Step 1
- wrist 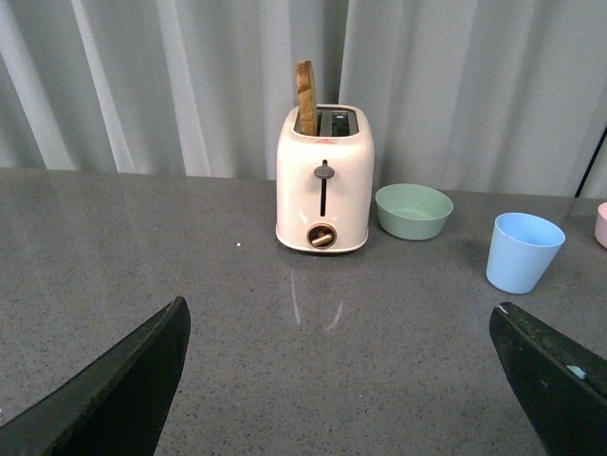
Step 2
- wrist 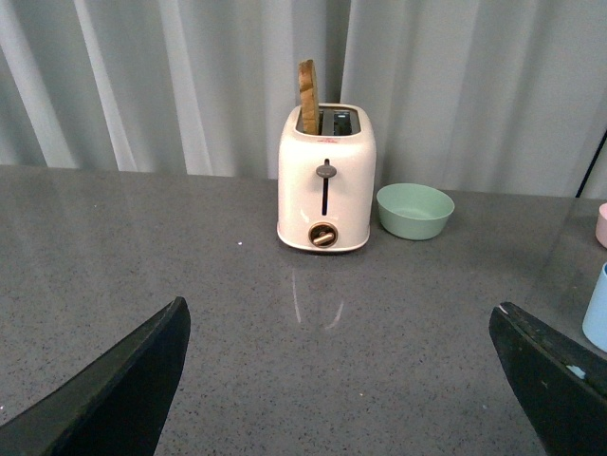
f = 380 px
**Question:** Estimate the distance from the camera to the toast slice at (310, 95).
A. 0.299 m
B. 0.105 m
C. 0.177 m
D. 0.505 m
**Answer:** D. 0.505 m

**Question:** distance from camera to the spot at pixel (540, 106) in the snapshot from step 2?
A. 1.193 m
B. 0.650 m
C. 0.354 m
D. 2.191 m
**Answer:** B. 0.650 m

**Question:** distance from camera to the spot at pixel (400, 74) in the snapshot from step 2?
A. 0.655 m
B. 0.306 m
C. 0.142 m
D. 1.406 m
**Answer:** A. 0.655 m

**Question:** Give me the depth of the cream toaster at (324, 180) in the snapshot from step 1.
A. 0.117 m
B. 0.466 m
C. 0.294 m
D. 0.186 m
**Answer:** B. 0.466 m

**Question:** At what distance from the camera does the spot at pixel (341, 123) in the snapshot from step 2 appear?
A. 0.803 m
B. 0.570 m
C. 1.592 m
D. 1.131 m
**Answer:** B. 0.570 m

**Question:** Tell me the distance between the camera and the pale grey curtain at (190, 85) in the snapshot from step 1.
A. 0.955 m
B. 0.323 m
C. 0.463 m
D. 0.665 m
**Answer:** D. 0.665 m

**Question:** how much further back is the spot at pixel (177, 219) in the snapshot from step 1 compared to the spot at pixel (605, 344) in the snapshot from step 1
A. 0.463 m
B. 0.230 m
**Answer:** B. 0.230 m

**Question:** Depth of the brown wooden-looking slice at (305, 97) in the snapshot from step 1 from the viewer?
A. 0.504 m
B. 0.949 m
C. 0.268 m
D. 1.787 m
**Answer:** A. 0.504 m

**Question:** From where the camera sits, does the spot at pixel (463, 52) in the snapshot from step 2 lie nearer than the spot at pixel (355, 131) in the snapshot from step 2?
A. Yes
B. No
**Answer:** B. No

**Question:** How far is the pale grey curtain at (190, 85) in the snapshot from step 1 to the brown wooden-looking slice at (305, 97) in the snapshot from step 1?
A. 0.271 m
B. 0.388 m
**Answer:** A. 0.271 m

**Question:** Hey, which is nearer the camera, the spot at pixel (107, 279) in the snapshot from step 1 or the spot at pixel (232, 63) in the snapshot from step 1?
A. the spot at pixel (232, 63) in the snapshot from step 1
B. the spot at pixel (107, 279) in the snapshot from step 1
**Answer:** B. the spot at pixel (107, 279) in the snapshot from step 1

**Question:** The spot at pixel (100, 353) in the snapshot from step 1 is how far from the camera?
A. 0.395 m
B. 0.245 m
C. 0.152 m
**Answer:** A. 0.395 m

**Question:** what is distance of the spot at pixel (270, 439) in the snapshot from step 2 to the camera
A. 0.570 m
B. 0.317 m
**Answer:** B. 0.317 m

